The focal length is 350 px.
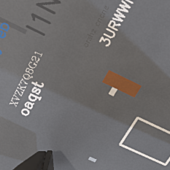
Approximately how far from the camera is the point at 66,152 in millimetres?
165

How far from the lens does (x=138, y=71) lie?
14.4cm

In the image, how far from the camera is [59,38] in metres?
0.14

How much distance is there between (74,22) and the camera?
0.447 feet

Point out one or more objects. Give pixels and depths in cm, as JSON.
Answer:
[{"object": "book", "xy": [112, 87], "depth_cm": 14.8}]

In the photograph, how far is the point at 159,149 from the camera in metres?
0.16

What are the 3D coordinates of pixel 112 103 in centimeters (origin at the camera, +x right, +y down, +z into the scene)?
(1.2, 0.8, 15.1)

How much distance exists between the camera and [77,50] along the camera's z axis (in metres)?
0.14

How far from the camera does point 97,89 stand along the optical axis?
0.15m

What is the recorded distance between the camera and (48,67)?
146mm
